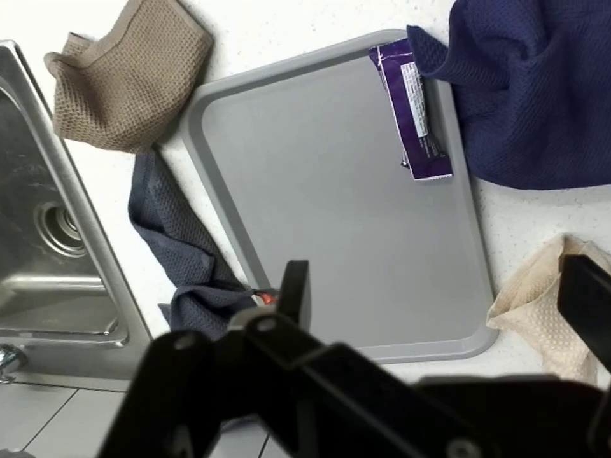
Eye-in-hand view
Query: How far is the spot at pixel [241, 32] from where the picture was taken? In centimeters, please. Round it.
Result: About 48 cm
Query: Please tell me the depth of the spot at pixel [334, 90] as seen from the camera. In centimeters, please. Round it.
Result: About 48 cm
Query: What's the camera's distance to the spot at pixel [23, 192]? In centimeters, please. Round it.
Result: About 88 cm
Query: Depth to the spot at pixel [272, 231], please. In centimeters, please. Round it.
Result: About 60 cm
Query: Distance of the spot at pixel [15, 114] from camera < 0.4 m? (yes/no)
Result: No
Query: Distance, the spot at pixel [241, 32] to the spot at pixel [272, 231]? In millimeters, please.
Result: About 235 mm
